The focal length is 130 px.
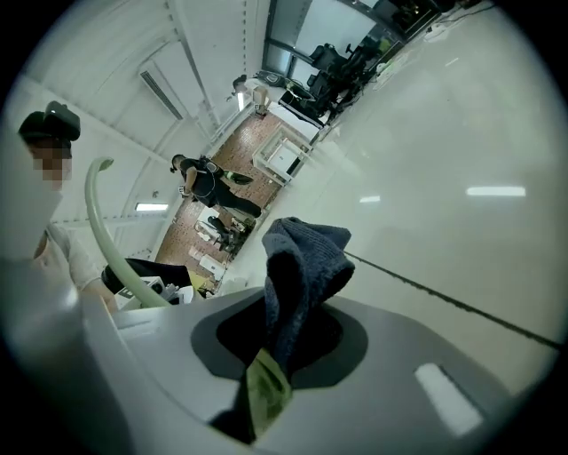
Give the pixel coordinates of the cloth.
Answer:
(303, 267)

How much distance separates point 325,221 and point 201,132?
4158 millimetres

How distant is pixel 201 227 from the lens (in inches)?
131.43

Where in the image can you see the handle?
(101,231)

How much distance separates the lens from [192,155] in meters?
3.254

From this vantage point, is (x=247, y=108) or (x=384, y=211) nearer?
(x=384, y=211)

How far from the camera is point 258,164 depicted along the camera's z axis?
95.06 inches

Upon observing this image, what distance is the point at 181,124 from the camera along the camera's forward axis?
2227 millimetres

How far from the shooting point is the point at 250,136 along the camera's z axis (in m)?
3.991

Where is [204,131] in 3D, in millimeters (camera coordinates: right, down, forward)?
(-2089, -2398, 2785)

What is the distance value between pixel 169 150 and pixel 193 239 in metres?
2.436

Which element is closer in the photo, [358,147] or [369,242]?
[369,242]

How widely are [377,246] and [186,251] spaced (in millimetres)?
4446

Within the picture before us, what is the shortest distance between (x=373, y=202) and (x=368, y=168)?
102 millimetres

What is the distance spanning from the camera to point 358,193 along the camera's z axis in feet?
0.704

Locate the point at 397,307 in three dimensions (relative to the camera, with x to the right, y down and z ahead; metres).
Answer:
(0.086, 0.065, 0.075)

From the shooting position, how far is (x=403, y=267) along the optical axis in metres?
0.089

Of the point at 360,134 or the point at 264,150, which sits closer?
the point at 360,134

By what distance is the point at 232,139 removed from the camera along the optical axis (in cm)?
390.2
